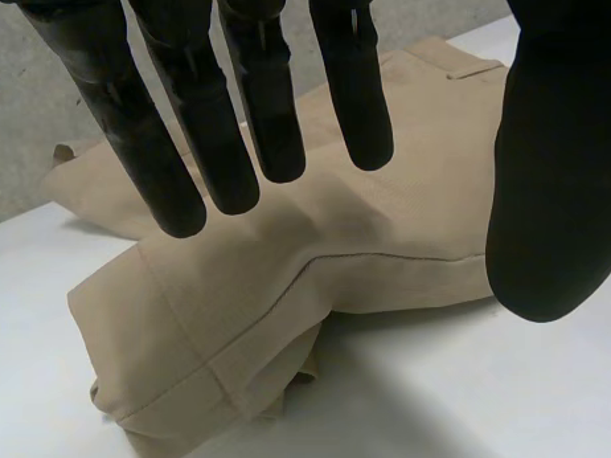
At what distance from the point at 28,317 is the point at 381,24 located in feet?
2.106

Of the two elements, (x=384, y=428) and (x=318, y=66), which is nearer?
(x=384, y=428)

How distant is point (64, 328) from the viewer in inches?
13.14

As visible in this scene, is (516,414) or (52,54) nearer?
(516,414)

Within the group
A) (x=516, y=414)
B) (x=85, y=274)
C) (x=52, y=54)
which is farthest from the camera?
(x=52, y=54)

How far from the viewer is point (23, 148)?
2.221 feet

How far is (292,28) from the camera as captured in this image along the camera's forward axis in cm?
75.2

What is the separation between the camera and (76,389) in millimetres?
266

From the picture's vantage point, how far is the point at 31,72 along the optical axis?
0.657 meters

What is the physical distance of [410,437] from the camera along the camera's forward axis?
17.4cm

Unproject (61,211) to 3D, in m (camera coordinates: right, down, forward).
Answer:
(-0.286, -0.020, 0.632)

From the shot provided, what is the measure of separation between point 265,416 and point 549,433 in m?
0.106

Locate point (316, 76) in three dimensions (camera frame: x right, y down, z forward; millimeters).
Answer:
(18, -224, 783)

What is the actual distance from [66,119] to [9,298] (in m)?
0.339

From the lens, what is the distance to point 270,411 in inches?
7.92

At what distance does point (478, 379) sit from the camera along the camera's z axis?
0.616ft

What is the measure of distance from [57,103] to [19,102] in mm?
41

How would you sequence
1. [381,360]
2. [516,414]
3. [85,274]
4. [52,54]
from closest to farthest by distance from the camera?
[516,414]
[381,360]
[85,274]
[52,54]

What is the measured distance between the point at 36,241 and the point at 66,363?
0.291 metres

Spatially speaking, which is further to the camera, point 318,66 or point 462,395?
point 318,66

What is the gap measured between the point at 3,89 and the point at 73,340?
1.518ft

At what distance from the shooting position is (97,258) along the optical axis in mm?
437

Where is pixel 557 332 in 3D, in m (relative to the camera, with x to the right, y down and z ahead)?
(0.099, 0.041, 0.195)
